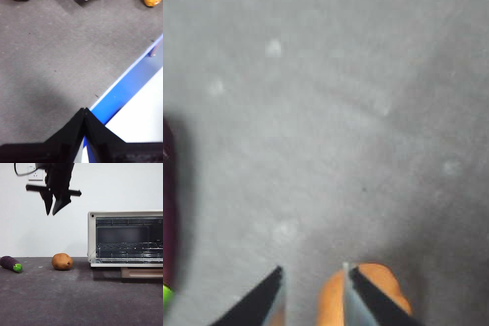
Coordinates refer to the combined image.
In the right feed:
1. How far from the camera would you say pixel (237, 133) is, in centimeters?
38.3 centimeters
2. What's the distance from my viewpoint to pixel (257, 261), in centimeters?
32.9 centimeters
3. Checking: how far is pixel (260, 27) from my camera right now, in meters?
0.445 meters
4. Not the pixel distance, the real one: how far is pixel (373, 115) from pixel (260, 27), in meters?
0.145 meters
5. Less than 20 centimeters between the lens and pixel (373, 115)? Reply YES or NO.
NO
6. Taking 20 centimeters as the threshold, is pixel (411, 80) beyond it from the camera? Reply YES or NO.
YES
